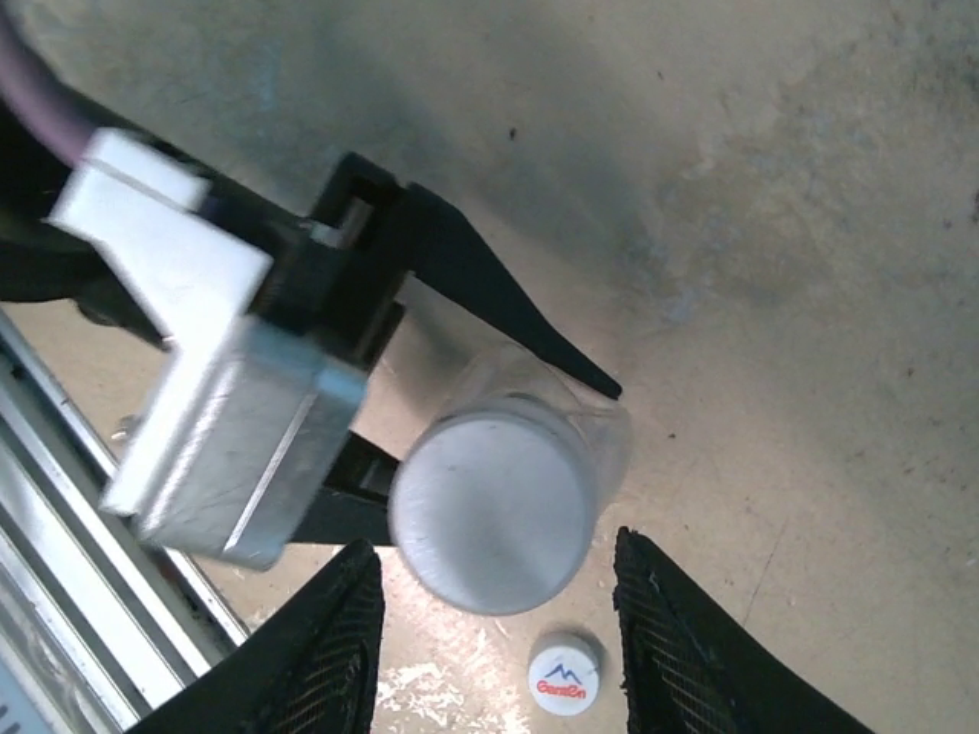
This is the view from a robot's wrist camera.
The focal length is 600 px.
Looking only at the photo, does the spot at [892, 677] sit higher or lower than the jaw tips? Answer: Lower.
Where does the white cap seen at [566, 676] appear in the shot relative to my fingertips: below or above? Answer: Below.
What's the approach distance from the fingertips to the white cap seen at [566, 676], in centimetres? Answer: 9.8
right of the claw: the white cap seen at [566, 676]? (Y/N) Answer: Y.
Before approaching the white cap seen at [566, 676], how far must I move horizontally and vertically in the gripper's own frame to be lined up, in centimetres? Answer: right 3.1; down 16.9
